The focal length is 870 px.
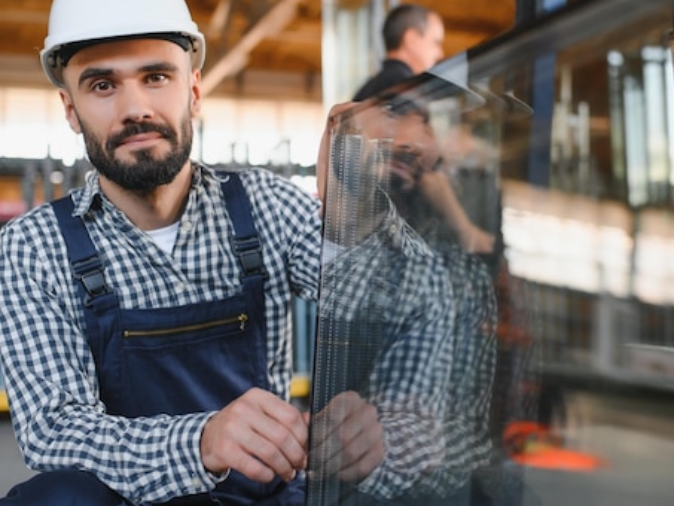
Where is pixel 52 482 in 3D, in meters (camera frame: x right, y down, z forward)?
(-0.37, 0.30, 1.14)

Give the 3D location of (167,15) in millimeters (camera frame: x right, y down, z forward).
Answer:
(-274, -383, 1391)

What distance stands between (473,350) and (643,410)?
427 millimetres

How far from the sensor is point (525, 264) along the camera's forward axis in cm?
93

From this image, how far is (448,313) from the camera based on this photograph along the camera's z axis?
1.13m

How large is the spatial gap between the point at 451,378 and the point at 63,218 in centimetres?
63

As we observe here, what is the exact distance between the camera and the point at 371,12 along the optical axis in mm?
5035

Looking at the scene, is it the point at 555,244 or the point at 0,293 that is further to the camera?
the point at 0,293

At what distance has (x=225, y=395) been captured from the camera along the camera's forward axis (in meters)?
1.35

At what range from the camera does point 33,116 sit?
1210 cm

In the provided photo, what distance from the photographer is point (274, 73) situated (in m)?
12.7

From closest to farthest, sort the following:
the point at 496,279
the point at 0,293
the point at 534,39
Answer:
the point at 534,39 < the point at 496,279 < the point at 0,293

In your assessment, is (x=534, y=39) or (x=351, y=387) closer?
(x=534, y=39)

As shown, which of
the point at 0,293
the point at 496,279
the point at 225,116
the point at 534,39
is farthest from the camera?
the point at 225,116

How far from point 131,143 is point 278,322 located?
1.24 feet

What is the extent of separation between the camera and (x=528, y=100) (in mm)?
815

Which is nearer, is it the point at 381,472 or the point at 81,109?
the point at 381,472

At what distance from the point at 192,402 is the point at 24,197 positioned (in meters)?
3.04

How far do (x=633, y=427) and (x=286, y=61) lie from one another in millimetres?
12272

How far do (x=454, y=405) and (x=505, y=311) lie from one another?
16 centimetres

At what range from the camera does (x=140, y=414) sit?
1313 millimetres

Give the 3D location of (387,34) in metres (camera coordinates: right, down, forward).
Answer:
(0.20, -0.85, 3.35)

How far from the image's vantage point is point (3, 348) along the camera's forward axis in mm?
1221
